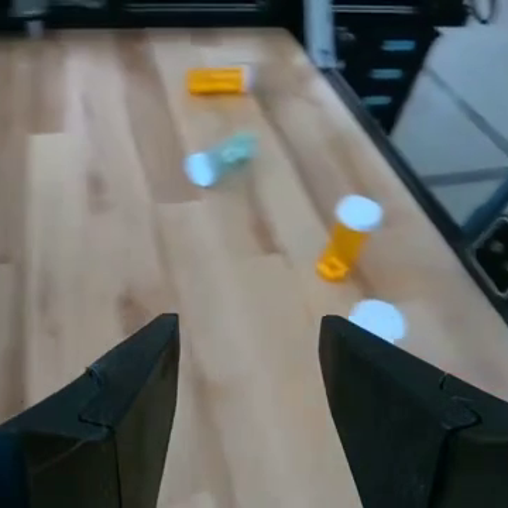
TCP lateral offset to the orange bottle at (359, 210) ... right: 7.9 cm
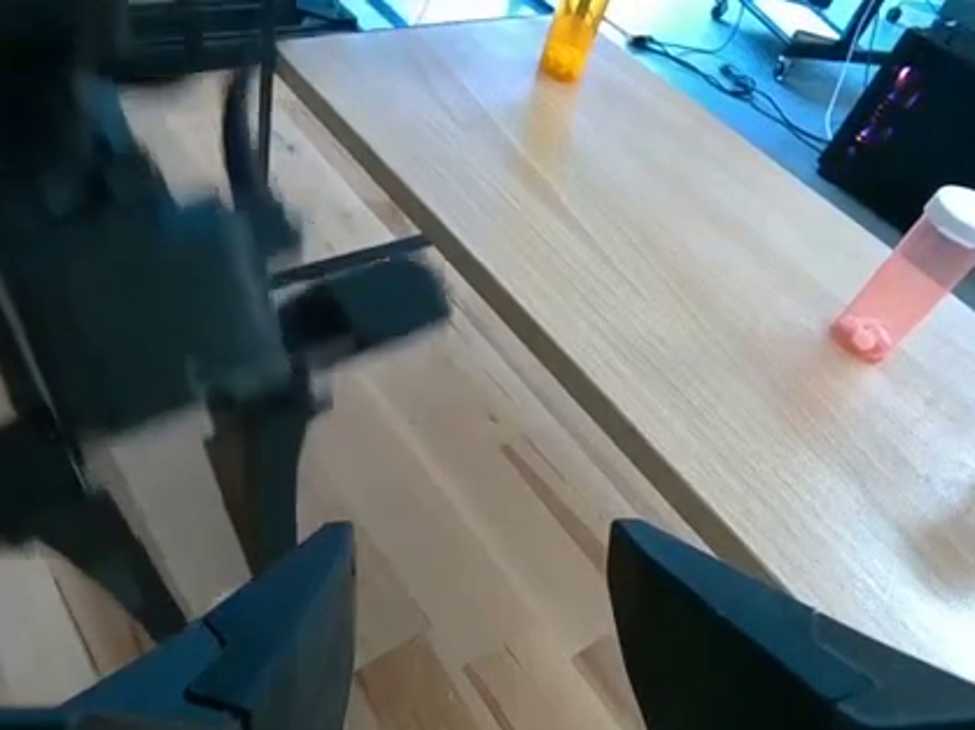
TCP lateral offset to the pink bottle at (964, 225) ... right: 16.1 cm
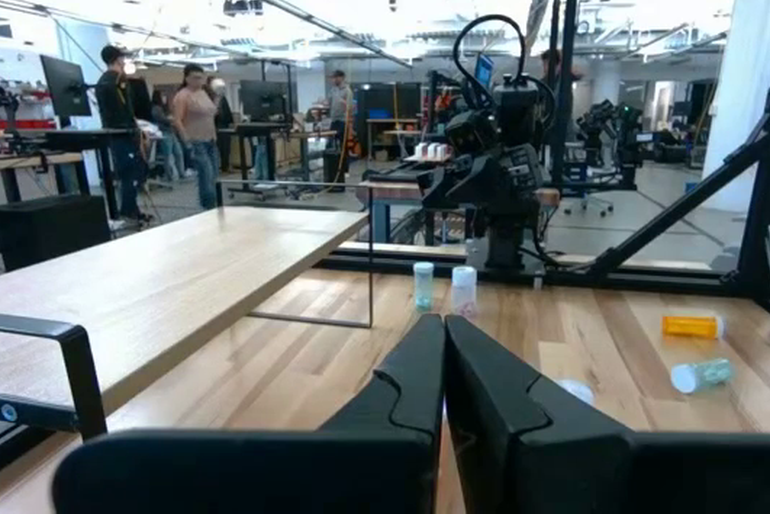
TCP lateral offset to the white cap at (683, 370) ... right: 25.7 cm
